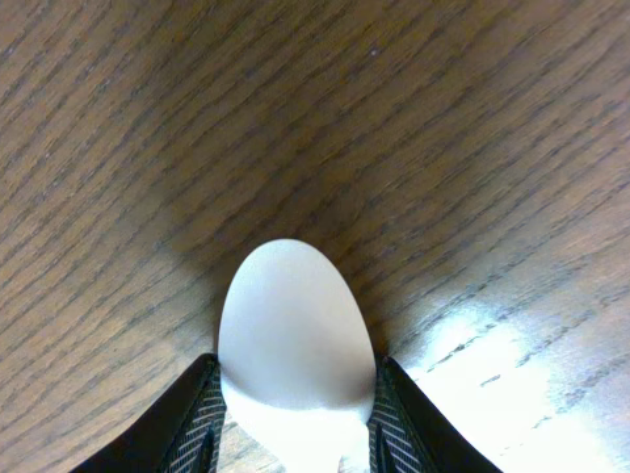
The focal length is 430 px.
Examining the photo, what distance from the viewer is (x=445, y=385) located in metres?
0.10

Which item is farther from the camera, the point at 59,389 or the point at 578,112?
the point at 59,389

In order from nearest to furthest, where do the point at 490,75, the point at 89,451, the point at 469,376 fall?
the point at 490,75, the point at 469,376, the point at 89,451

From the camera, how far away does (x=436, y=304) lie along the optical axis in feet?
0.30

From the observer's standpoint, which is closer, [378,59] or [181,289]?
[378,59]

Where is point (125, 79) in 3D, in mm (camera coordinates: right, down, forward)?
(-37, -31, 81)

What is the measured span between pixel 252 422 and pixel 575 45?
9.6 centimetres

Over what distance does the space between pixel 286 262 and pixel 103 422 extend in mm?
73

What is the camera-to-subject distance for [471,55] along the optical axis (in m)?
0.07

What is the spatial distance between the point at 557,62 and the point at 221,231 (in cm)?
6.9

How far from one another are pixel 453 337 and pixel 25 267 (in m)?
0.10

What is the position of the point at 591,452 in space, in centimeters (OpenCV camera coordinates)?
(6.2, 4.9, 9.9)

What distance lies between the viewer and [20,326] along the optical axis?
0.10 metres

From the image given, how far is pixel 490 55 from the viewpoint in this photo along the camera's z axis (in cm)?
7.4

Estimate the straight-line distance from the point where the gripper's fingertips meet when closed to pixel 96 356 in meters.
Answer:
0.05

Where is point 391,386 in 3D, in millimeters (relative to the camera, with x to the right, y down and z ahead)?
(14, 28, 81)

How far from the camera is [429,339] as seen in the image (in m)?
0.09

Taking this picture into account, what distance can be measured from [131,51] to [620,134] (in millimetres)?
90

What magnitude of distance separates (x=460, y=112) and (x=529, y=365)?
0.183ft

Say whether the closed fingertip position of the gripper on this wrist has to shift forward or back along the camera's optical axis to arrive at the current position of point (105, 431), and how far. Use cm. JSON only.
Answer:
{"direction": "forward", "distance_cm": 1.9}

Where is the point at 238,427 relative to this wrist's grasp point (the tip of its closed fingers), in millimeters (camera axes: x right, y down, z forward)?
(-15, 14, 12)

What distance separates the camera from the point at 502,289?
0.09 metres

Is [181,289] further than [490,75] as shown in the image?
Yes

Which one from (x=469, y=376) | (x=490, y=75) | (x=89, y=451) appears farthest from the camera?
(x=89, y=451)

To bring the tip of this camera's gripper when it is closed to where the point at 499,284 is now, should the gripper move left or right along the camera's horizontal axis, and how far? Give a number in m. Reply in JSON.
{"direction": "right", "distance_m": 0.042}

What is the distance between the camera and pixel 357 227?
0.09 meters

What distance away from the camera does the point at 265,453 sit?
0.11 metres
